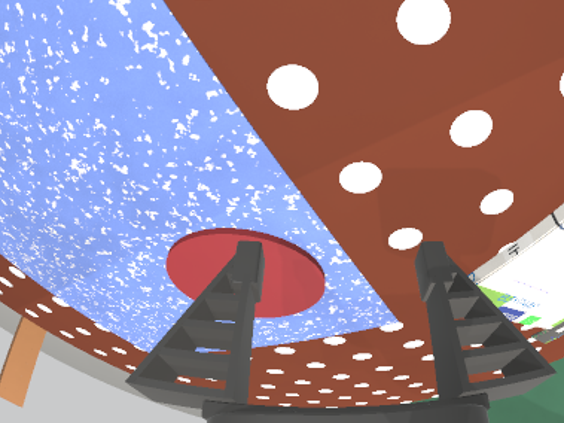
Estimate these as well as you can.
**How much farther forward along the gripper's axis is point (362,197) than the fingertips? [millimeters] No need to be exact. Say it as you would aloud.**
Thirty-one millimetres.

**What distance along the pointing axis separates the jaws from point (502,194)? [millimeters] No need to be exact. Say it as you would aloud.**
Thirty millimetres.

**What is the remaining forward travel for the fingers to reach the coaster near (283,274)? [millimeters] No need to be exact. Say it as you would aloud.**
Twenty-seven millimetres.

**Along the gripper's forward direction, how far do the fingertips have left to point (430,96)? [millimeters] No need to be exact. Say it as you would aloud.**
Thirty millimetres.

